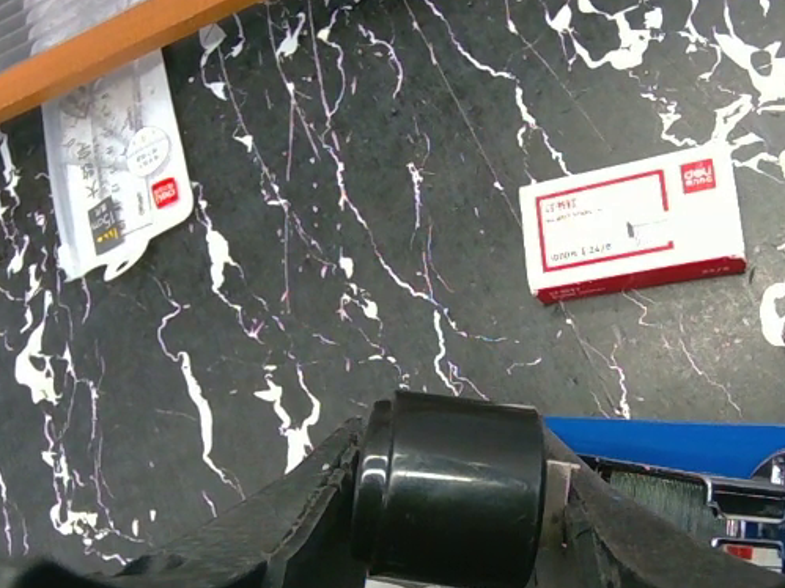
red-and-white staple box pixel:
(633, 220)
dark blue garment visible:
0
